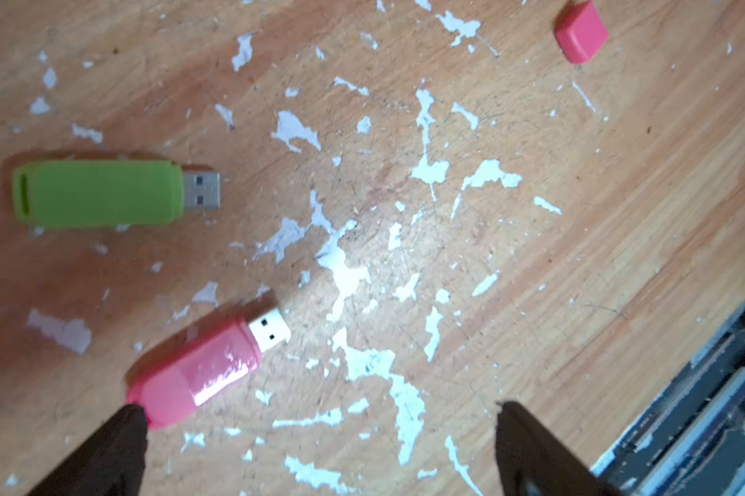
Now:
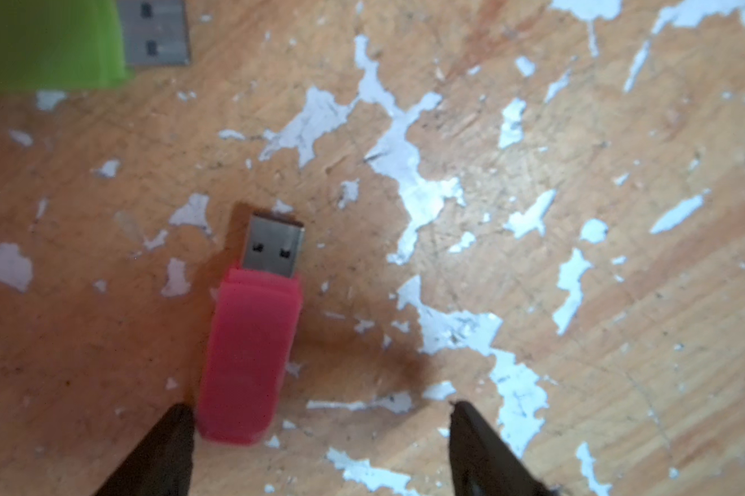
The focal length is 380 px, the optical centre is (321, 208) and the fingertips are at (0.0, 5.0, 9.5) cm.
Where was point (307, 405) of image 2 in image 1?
[273, 424]
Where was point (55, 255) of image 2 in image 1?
[109, 326]
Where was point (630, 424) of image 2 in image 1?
[474, 419]
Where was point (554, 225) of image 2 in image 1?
[421, 293]
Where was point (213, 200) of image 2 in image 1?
[221, 285]
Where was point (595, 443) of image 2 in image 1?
[456, 435]
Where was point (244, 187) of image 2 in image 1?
[242, 277]
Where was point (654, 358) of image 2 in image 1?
[483, 373]
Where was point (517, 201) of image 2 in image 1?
[400, 280]
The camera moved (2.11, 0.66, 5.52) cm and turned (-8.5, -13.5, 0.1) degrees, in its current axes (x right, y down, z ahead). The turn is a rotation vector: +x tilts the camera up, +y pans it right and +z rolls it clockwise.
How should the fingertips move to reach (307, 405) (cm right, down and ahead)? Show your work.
In image 1: (273, 424)
Lens distortion: small
Without the rotation = (273, 424) rotated by (8.5, 13.5, -0.1) degrees = (364, 354)
Parallax in x = 364 - 307 = 57 px
Pixels from centre = 364 - 321 = 43 px
Depth = (focal length * move right - pixels from centre * move ahead) / parallax = (380 * 2.11 - 43 * 5.52) / 57 = (801.8 - 237.36) / 57 = 564.44 / 57 = 9.9 cm
Right of the camera ≈ -0.4 cm
Down from the camera ≈ 4.8 cm
From the fingertips = (right, down, depth) - fingertips = (-0.4, 4.8, 9.9) - (0.0, 5.0, 9.5) = (-0.4, -0.2, 0.4) cm
Between the fingers? yes
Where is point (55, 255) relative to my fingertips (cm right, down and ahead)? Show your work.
In image 1: (109, 326)
Lens distortion: small
Without the rotation = (109, 326) rotated by (8.5, 13.5, -0.1) degrees = (219, 259)
Parallax in x = 219 - 55 = 164 px
Pixels from centre = 219 - 321 = -102 px
Depth = (focal length * move right - pixels from centre * move ahead) / parallax = (380 * 2.11 - (-102) * 5.52) / 164 = (801.8 - (-563.04)) / 164 = 1364.84 / 164 = 8.3 cm
Right of the camera = (x - centre x) * depth / focal length = (55 - 321) * 8.3 / 380 = -5.8 cm
Down from the camera = (y - centre y) * depth / focal length = (255 - 208) * 8.3 / 380 = 1.0 cm
From the fingertips = (right, down, depth) - fingertips = (-5.8, 1.0, 8.3) - (0.0, 5.0, 9.5) = (-5.8, -4.0, -1.2) cm
Between the fingers? no
